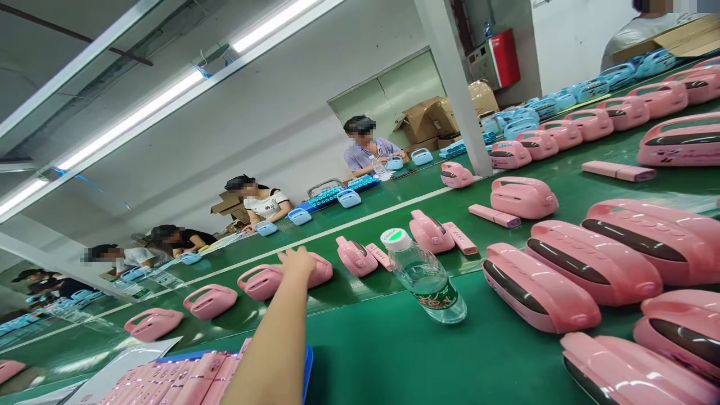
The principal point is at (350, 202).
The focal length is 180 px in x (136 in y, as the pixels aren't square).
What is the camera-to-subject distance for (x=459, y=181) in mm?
618

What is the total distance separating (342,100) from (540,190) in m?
3.153

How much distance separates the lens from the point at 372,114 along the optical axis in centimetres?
291.3

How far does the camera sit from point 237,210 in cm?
370.1

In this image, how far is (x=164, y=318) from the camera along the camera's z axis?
1.945 feet

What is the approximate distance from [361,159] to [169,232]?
89.83 inches

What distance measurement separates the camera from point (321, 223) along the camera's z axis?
108.8 centimetres

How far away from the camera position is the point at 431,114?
7.901 ft

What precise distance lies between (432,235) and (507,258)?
15.3 centimetres

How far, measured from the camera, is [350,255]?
16.02 inches

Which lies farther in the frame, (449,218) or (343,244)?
(449,218)

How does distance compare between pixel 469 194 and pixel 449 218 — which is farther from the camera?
pixel 469 194

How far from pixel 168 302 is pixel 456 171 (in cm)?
177.3

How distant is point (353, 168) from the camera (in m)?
1.474

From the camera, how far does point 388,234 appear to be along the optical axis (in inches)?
8.36

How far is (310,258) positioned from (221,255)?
1907 mm

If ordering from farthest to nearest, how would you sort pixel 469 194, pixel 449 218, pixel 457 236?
pixel 469 194 → pixel 449 218 → pixel 457 236

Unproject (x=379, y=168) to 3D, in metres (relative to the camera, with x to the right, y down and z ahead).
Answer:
(0.189, -0.298, 1.155)

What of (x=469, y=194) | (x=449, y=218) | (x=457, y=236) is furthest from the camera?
(x=469, y=194)

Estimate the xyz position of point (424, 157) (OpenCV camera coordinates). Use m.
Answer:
(0.464, -0.383, 1.110)

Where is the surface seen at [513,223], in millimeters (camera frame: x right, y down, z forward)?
(368, 62, 398)

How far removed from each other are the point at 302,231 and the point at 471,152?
39.70 inches
